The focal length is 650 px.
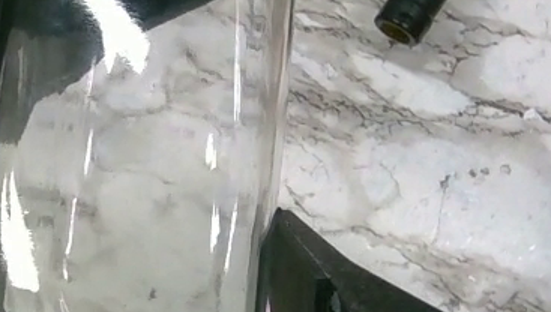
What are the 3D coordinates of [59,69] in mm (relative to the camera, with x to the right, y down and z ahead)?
(-39, -16, 114)

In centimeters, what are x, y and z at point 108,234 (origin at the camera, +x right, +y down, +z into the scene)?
(-3.0, 1.4, 11.4)

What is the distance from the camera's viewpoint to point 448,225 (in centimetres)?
42.0

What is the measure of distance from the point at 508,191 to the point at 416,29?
0.378ft

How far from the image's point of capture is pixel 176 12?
0.12m

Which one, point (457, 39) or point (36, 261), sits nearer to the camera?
point (36, 261)

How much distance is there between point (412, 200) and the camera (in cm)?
42.2

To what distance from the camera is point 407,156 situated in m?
0.43

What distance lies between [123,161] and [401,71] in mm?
341

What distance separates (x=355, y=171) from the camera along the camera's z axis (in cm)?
42.5

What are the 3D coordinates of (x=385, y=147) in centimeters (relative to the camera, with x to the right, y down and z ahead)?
(6.6, -0.6, 42.7)

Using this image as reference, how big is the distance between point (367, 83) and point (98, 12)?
33.1 centimetres

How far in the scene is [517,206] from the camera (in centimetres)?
42.0

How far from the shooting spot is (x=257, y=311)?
0.401ft

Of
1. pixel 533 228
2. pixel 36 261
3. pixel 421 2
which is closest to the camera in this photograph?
pixel 36 261

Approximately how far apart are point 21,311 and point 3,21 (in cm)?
5.4

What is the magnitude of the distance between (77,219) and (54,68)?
0.092 feet

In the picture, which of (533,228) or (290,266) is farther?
(533,228)

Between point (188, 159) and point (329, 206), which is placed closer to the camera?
point (188, 159)

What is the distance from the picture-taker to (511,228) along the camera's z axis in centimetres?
41.8

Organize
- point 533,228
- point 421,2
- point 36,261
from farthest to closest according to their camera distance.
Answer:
1. point 533,228
2. point 421,2
3. point 36,261

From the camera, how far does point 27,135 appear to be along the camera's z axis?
11.3 cm

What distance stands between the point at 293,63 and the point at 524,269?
185 millimetres
